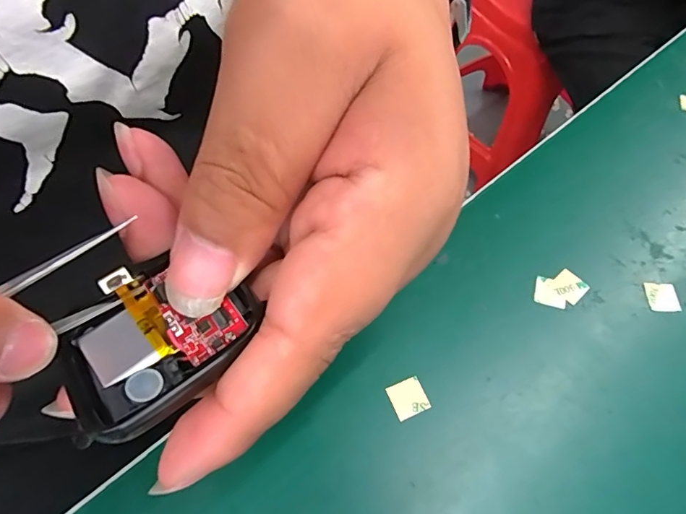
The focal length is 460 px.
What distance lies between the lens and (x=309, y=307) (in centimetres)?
9.3

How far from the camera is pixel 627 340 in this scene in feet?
0.68

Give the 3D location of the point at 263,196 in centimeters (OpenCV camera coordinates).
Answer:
(-1.7, -1.3, 10.0)

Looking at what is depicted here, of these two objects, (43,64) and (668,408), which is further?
(668,408)

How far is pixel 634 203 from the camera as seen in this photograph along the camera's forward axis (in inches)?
9.68

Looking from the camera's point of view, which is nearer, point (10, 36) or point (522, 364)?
point (10, 36)

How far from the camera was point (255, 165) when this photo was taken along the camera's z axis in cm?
9.7

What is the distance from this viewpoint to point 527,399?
0.651 ft

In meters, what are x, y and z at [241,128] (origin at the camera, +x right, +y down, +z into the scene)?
(-0.020, -0.026, 0.095)

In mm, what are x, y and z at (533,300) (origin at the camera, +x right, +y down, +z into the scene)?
(96, 22, 222)

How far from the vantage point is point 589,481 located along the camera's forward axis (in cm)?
18.1

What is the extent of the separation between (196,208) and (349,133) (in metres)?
0.04

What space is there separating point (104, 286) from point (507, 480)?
0.544 ft

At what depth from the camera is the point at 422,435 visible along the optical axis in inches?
7.58

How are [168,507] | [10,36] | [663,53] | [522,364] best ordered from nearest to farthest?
[10,36] < [168,507] < [522,364] < [663,53]

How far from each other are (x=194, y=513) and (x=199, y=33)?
0.18 m

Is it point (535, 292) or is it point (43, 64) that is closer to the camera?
point (43, 64)

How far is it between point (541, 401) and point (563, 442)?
0.02 meters

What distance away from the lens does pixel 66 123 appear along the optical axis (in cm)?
16.8

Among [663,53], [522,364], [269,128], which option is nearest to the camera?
[269,128]

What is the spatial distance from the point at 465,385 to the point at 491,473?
0.04 meters

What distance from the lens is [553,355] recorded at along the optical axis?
8.16 inches

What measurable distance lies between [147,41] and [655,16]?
72.8 cm
